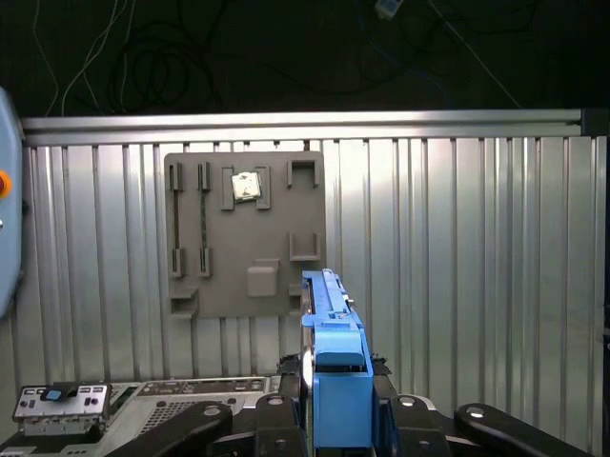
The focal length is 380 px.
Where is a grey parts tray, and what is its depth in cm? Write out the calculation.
Location: (244, 211)
Edge pixels: (243, 153), (249, 315)
Size in pixels = √((249 − 243)² + (315 − 153)²) = 162 px
Actual size ≈ 21.3 cm
Depth = focal length × actual size / size in pixels = 380 × 21.3 / 162 = 50.0 cm
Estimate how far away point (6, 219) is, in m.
0.45
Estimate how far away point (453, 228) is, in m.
0.52
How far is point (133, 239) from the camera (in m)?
0.50
